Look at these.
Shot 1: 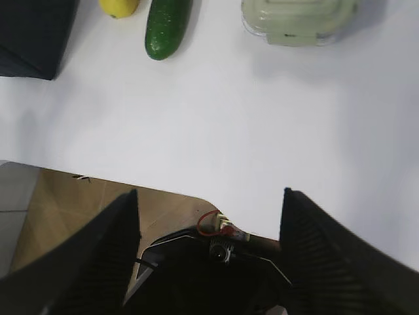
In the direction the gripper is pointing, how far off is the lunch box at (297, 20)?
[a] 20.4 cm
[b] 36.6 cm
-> a
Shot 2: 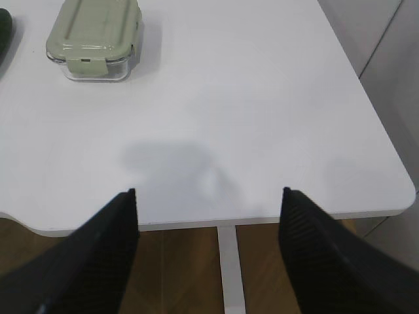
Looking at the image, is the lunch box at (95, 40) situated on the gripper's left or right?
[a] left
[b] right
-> a
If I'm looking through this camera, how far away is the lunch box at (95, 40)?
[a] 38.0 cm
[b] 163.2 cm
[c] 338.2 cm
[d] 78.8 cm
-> a
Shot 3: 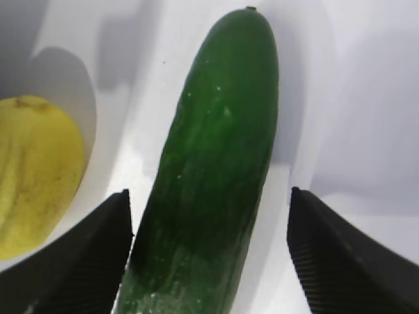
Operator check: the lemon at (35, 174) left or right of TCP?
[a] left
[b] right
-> a
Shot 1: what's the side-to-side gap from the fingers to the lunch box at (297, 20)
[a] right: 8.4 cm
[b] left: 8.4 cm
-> a
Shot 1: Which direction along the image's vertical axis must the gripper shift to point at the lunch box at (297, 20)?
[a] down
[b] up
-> b
